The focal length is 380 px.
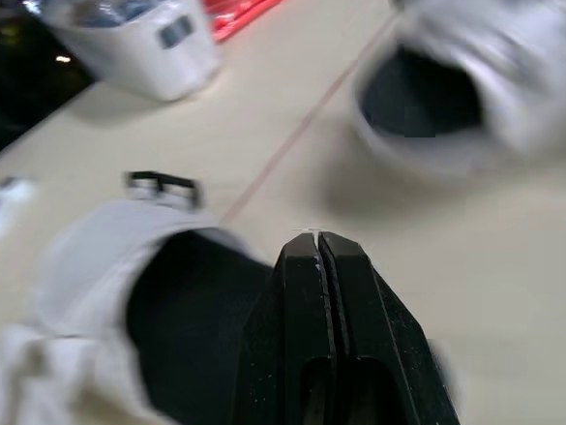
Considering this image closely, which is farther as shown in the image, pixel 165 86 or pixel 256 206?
pixel 165 86

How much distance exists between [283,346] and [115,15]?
1.286 ft

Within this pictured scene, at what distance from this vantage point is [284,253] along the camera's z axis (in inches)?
3.04

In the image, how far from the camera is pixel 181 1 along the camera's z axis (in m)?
0.335

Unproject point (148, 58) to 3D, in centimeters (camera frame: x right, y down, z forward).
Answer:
(-12.7, -14.5, 35.8)

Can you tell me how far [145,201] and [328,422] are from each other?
16.6cm

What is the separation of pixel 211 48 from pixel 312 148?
18.0 centimetres

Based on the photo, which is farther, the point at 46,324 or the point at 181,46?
the point at 181,46

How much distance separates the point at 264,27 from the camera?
464mm

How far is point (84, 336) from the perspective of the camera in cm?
15.0

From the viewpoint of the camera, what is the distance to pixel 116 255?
0.160 metres

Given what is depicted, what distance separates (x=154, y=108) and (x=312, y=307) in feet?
1.263

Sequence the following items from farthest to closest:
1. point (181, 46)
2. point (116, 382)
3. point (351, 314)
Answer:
1. point (181, 46)
2. point (116, 382)
3. point (351, 314)

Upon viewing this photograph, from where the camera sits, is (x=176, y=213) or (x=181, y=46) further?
(x=181, y=46)

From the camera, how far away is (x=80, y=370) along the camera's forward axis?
14.9 cm

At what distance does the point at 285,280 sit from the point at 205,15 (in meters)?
0.358

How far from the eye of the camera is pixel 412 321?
0.218ft

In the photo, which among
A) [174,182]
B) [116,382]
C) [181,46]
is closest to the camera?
[116,382]

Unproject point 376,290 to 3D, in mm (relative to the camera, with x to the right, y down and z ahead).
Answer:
(17, 14, 69)

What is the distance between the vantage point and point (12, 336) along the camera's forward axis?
0.168m

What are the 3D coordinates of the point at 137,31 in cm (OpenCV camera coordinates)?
(-13.0, -16.2, 33.9)

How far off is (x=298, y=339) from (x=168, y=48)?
0.351m

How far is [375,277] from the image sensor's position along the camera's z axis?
0.237 feet
